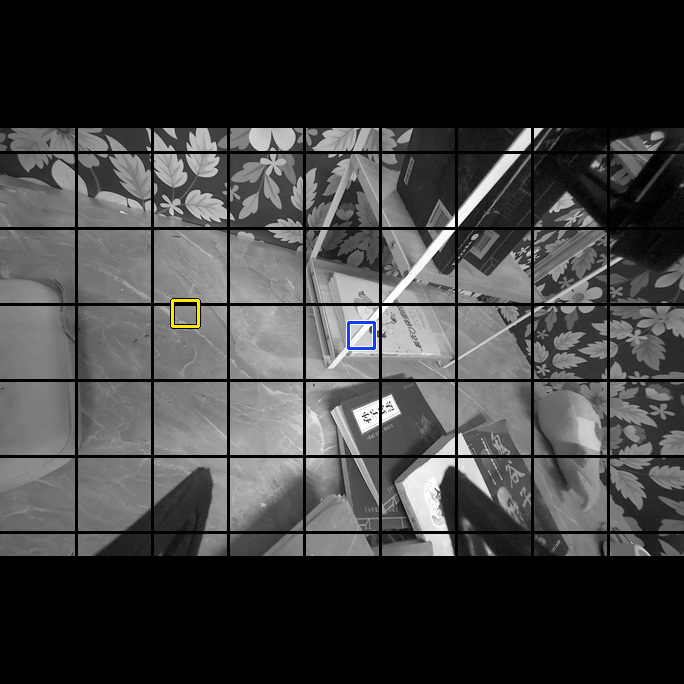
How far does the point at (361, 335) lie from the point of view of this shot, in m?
Depth: 0.312 metres.
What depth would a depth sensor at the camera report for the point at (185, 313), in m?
I'd estimate 0.332 metres.
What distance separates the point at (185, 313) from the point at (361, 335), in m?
Best guess: 0.243 metres.
